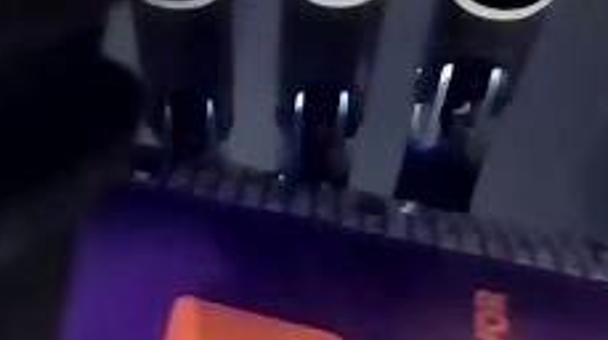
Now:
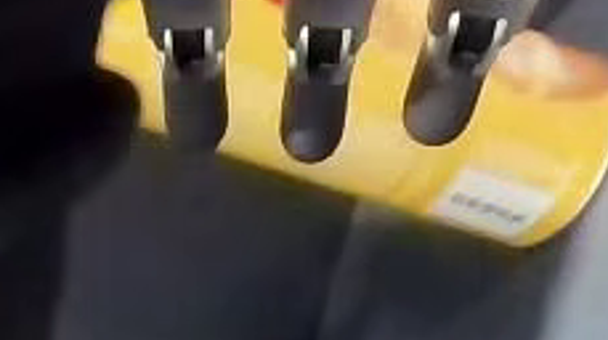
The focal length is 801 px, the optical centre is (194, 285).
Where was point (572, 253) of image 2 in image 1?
out of view
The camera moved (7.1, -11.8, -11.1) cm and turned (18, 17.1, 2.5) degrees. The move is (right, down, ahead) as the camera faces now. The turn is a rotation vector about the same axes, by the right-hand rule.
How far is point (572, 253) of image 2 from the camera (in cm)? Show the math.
In image 1: out of view, so can't triangulate
Depth ≈ 23.1 cm
